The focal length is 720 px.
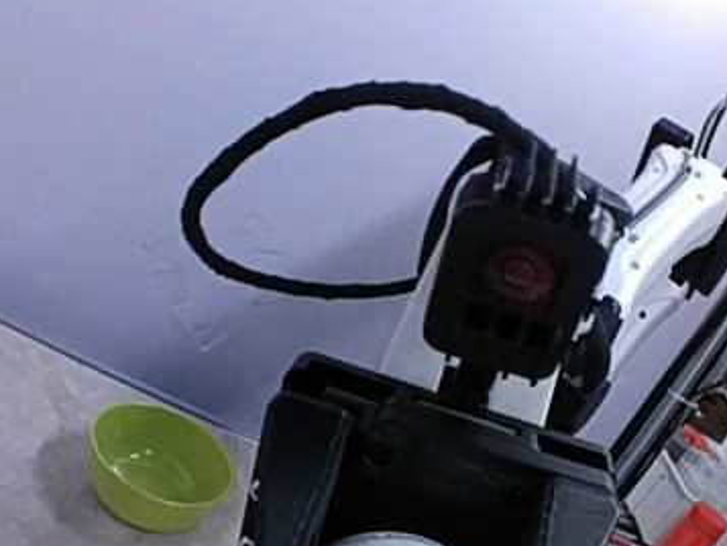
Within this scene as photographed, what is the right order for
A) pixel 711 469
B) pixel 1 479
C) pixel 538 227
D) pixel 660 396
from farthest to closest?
pixel 711 469 → pixel 660 396 → pixel 1 479 → pixel 538 227

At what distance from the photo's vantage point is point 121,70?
0.630 m

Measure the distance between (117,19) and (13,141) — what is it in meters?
0.159

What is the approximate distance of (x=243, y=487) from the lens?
1.934ft

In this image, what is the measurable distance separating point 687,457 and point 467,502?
2.686 feet

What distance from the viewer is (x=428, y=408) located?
0.195 metres

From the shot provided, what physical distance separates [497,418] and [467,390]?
0.012 meters

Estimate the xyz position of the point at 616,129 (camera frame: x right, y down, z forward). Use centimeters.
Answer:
(24.6, -14.2, 66.7)

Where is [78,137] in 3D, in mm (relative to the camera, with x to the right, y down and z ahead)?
(-274, -131, 649)

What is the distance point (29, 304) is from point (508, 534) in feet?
2.133

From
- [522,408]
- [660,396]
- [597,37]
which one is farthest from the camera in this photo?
[660,396]

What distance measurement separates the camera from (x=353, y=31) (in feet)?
2.064

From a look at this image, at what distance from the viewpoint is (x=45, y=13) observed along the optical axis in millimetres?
608

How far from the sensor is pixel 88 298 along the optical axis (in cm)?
70.3

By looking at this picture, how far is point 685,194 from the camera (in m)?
0.400

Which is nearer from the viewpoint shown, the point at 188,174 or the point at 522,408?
the point at 522,408

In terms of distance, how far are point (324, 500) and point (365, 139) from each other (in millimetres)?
531

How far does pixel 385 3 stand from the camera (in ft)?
2.037

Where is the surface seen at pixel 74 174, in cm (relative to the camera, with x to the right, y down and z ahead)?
(-28.2, -9.8, 66.1)

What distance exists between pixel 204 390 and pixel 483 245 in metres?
0.634

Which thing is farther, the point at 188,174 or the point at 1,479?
the point at 188,174

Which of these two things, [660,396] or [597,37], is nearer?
[597,37]

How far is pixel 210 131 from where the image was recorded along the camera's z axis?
2.147 ft
